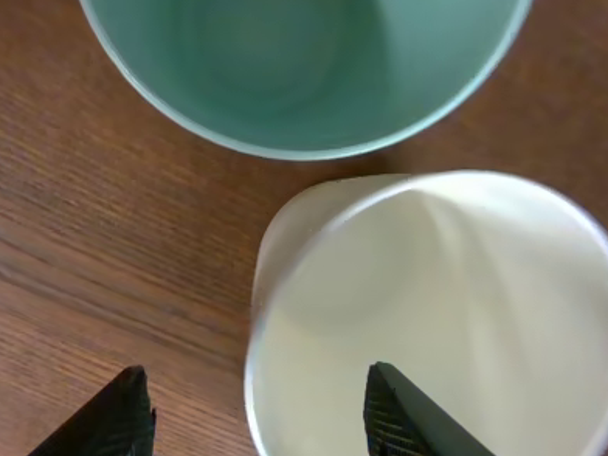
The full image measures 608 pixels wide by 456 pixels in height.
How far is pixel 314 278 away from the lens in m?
0.179

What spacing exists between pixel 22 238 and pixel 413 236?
134mm

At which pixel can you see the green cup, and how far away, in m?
(300,27), 0.163 m

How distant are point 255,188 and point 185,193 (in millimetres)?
24

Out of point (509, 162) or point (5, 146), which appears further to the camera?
point (509, 162)

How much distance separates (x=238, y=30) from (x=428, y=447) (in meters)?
0.137

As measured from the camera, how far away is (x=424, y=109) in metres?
0.093

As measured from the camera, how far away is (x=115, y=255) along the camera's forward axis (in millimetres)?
167

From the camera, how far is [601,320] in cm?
10.9

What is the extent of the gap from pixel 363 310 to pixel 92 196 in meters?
0.102

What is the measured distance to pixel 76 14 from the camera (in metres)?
0.152

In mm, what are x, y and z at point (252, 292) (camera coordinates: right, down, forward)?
(-18, 22, 176)

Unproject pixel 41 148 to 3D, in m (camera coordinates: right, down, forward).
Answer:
(-0.086, -0.026, 0.157)

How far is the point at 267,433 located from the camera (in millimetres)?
103

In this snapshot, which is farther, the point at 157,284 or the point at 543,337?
the point at 157,284

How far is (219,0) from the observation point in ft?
0.517

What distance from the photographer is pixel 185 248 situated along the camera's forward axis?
0.171m

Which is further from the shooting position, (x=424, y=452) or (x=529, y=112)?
(x=529, y=112)

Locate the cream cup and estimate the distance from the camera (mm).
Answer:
(439, 328), 176 mm
